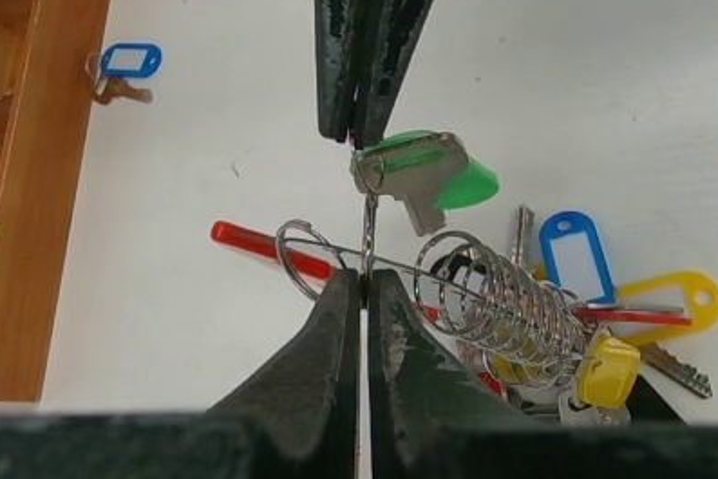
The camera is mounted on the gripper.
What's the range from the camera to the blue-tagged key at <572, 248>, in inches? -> Approximately 10.7 inches.
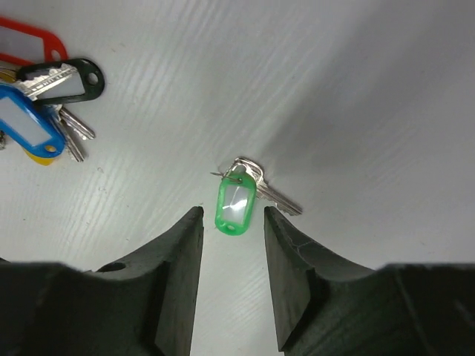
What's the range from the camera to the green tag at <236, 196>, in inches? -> Approximately 6.8 inches.
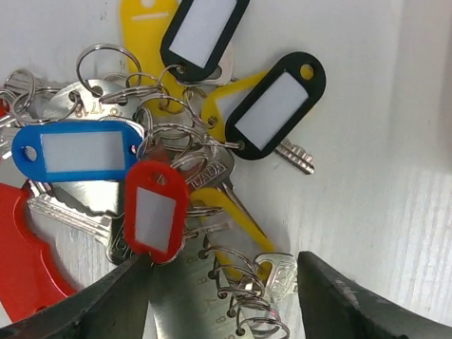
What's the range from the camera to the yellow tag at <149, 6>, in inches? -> Approximately 5.4 inches.
